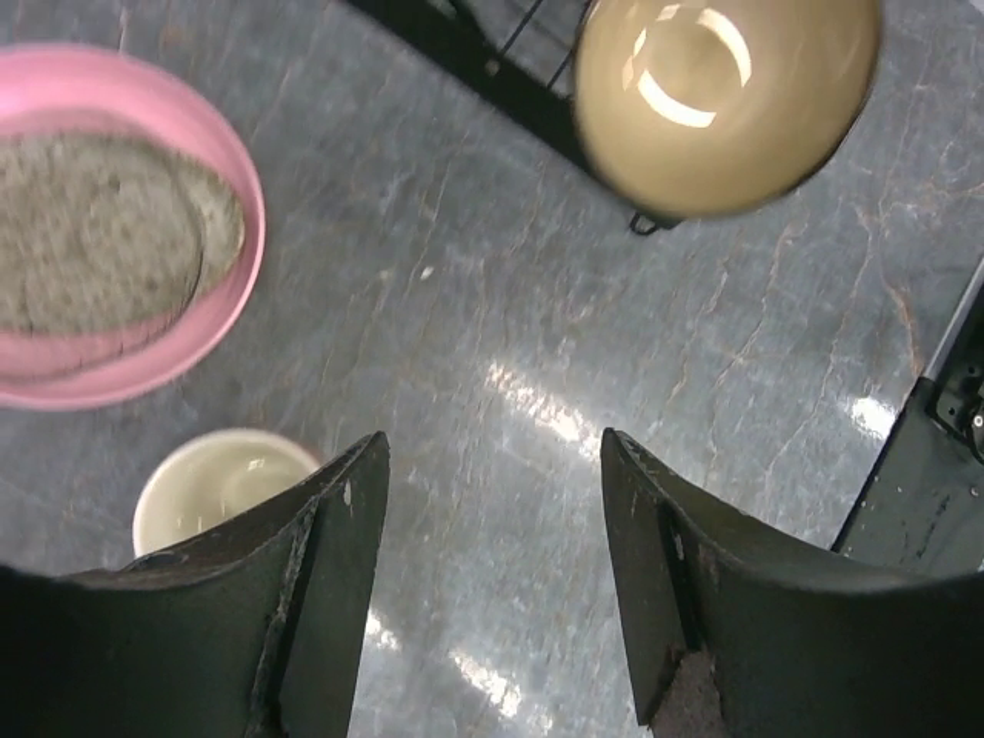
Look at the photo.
Q: Suppose the pink plate at <49, 80> gets flicked horizontally so it leaves the picture as soon as possible. Does it go right or left?
A: Left
Q: Someone sees this photo reflected in a mirror. Which half, right or left, should they look at to find the part of the pink plate at <49, 80>?
A: Right
Q: Suppose the bowl at <200, 485> gets flicked horizontally so it leaves the picture as soon as possible. Does it go right or left?
A: Left
